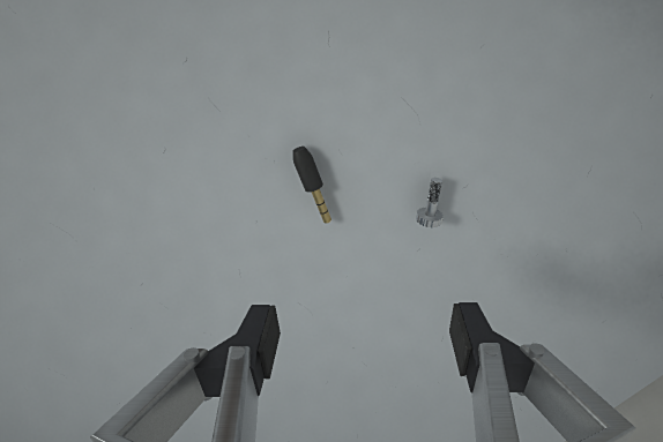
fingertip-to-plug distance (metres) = 0.127
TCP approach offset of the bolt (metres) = 0.121
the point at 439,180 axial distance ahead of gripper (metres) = 0.124
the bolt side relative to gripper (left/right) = right
